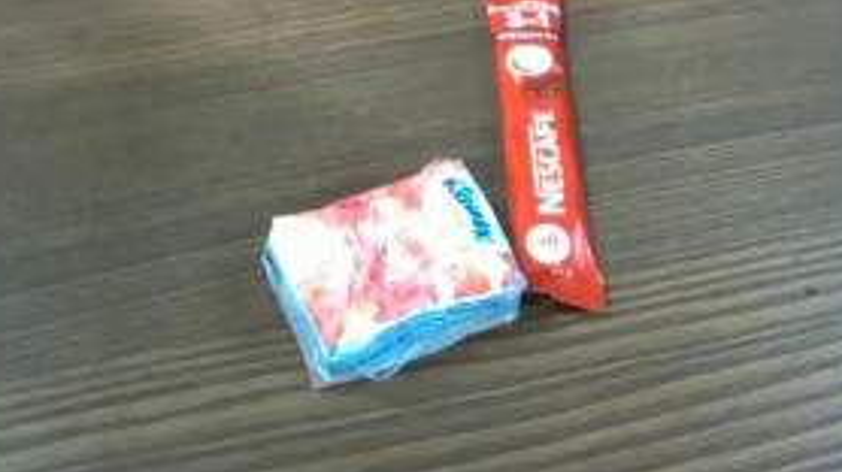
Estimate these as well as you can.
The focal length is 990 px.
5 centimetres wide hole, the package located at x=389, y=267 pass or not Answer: No.
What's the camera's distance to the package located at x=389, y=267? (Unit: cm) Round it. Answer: Somewhere near 30 centimetres.
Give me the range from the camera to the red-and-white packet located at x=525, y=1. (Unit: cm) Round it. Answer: Roughly 41 centimetres.
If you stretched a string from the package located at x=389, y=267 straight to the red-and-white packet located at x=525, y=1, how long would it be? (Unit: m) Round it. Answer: ~0.15 metres
